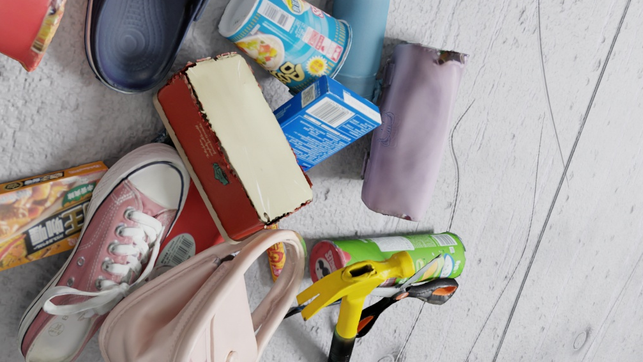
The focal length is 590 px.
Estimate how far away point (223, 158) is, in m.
0.52
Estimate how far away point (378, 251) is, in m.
0.77
